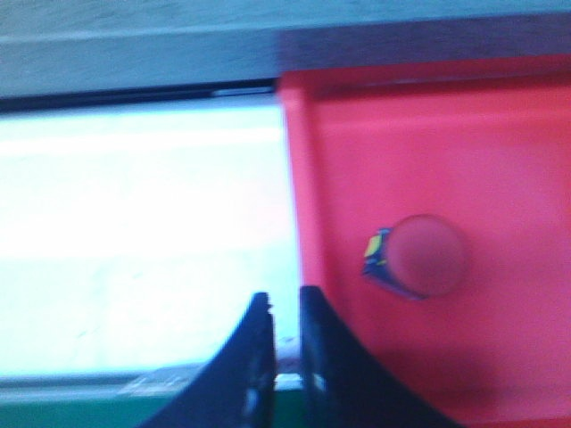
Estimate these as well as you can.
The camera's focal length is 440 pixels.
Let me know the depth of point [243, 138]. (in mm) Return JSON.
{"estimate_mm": 298}
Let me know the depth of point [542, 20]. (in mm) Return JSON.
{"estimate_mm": 219}
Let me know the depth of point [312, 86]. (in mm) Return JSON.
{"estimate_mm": 278}
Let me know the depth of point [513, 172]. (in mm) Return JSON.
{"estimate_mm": 286}
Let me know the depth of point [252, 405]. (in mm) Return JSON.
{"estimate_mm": 78}
